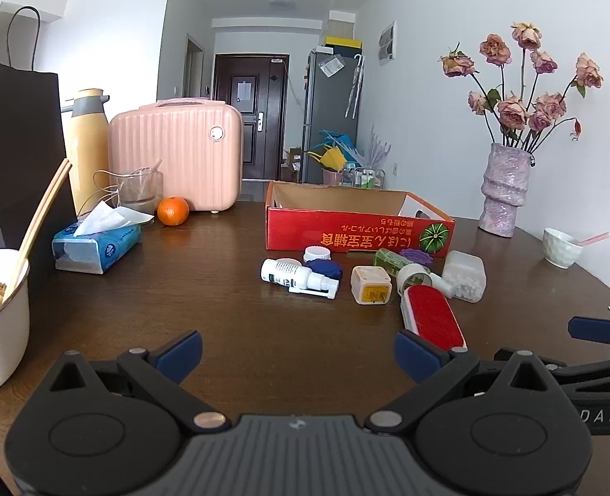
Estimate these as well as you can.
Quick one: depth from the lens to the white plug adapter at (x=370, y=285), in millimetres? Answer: 343
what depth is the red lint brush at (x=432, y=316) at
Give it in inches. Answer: 11.3
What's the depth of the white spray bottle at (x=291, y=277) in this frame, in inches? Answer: 14.3
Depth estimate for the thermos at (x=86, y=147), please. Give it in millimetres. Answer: 528
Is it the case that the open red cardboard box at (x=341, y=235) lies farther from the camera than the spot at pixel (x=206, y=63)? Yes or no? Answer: No
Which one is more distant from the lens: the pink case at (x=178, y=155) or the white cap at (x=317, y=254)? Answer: pink case
